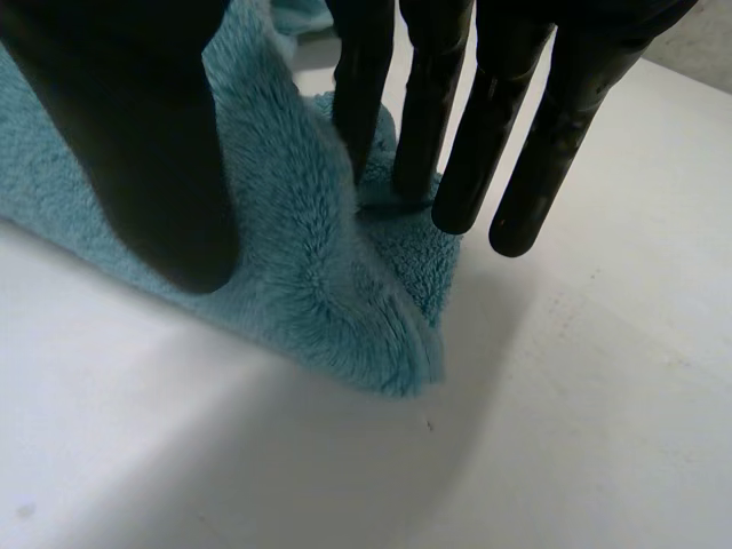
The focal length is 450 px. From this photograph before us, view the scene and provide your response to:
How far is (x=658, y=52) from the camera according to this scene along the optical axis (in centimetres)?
56.5

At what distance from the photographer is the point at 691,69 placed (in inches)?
21.80
